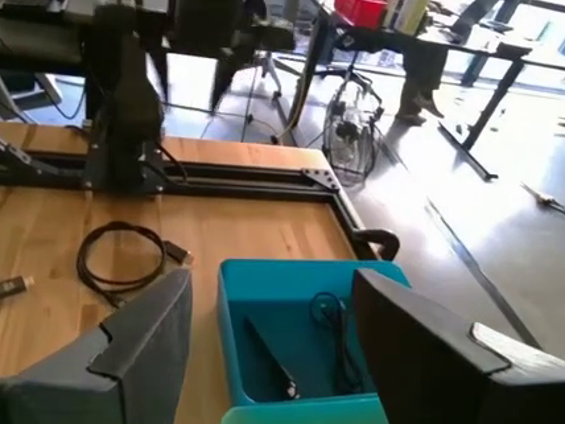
1. Between the blue bin at pixel column 314, row 379 and the point at column 457, row 262, what's closest to the camera?
the blue bin at pixel column 314, row 379
2. From where the camera sits, does the point at column 34, row 198 lie nearer than the point at column 213, row 52?
no
3. Tell me the distance from the viewpoint to the point at column 507, row 17. Measure in centimetres.
416 cm
4. how far away is the point at column 407, row 194 from the camera in this shot
Measure in centimetres.
272 cm
5. Which one is farther, camera-wise: the point at column 316, row 395 or the point at column 486, row 20?
the point at column 486, row 20
6. Can you measure the blue bin at pixel column 314, row 379 to the point at column 316, row 395, in centimetres?
2 cm
